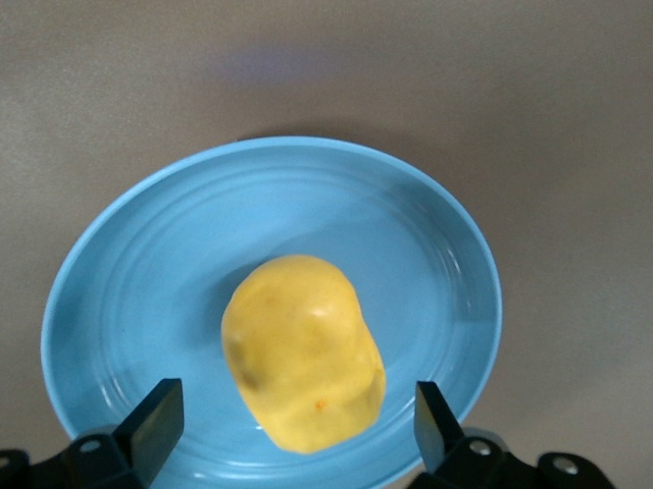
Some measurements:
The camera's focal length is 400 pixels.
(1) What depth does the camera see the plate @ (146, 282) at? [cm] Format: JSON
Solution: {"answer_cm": 16.9}
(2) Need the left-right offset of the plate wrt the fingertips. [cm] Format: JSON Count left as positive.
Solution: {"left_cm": 6.8}
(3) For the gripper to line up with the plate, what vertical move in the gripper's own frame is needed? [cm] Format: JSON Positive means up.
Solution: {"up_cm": 4.3}
